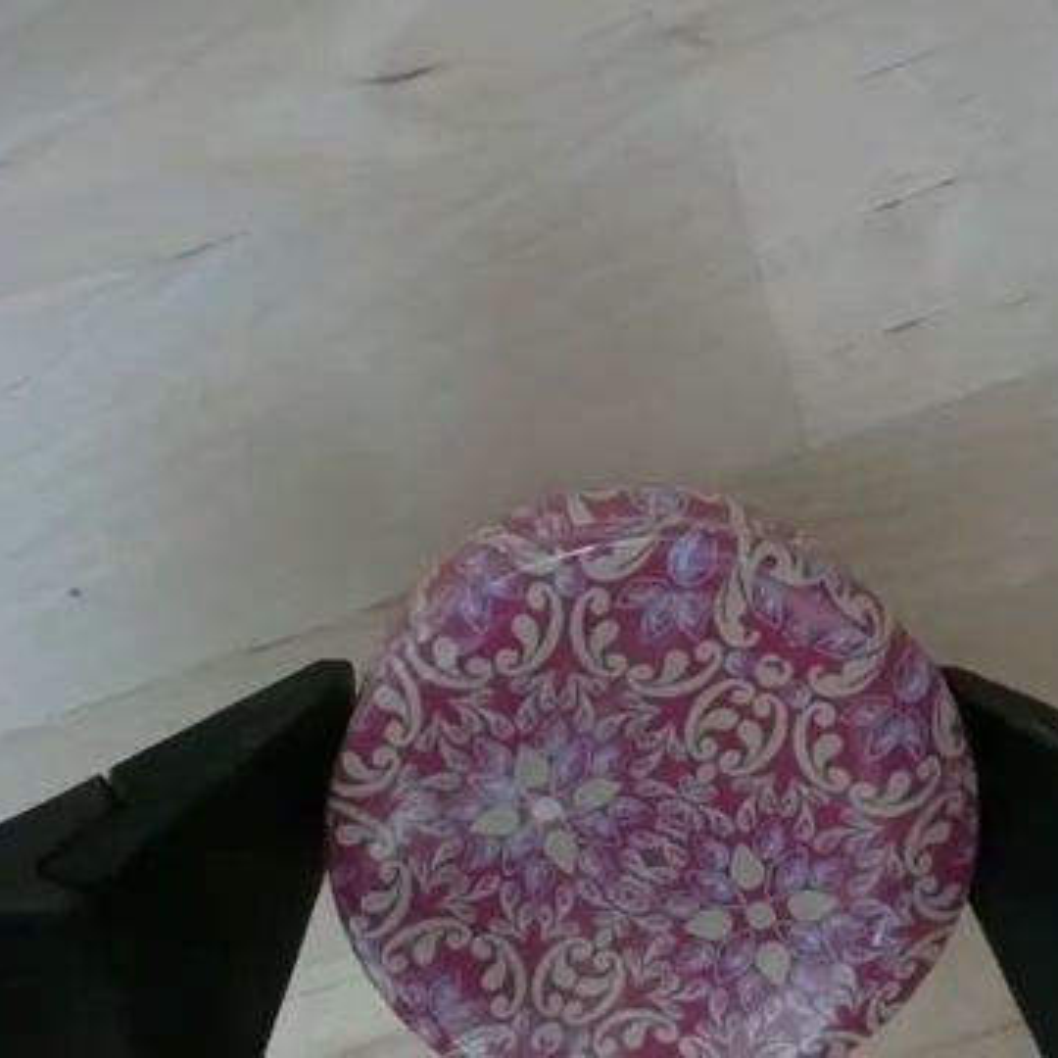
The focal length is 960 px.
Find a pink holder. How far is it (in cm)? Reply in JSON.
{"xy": [656, 809], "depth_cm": 8.8}
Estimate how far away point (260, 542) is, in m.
0.118
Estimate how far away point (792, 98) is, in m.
0.105
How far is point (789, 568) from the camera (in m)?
0.084
